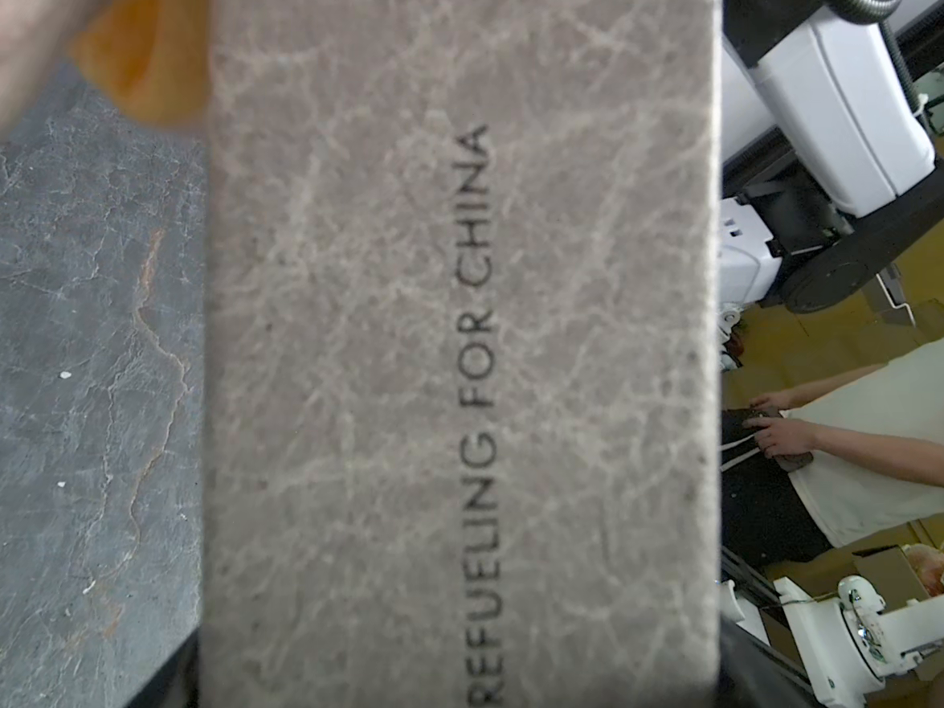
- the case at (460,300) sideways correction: Left by 0.1 centimetres
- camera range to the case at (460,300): 6.6 centimetres
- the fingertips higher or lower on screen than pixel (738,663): Higher
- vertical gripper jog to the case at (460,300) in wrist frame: Up by 5.7 centimetres
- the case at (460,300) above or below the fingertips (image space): Above
